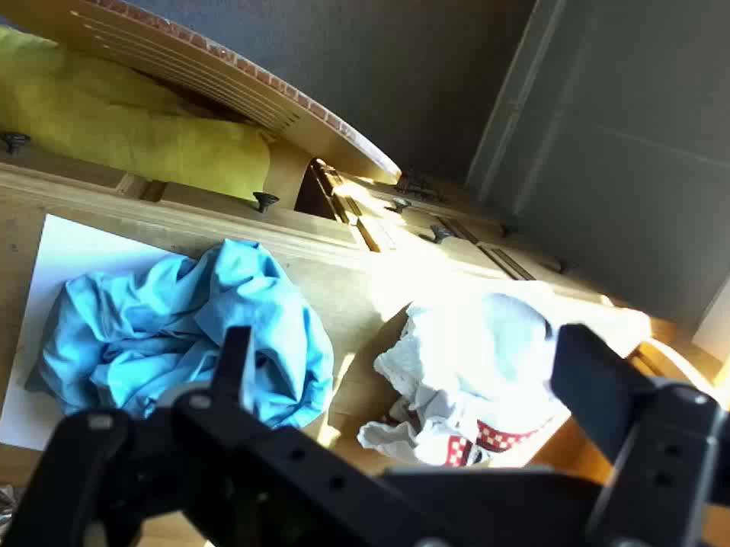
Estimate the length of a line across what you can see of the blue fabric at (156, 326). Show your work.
True size: about 25.4 cm
Endpoints: (48, 320), (329, 338)
Size in the image = sqrt((329 - 48)^2 + (338 - 320)^2) = 282 px
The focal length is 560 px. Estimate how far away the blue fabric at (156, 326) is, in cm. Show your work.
Depth = focal length * true size / size in the image = 560 * 25.4 / 282 = 50.4 cm
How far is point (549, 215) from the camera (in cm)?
102.7
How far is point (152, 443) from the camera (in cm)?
11.0
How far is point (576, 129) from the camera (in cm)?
101.0
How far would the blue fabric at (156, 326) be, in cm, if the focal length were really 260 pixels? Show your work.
Depth = focal length * true size / size in the image = 260 * 25.4 / 282 = 23.4 cm
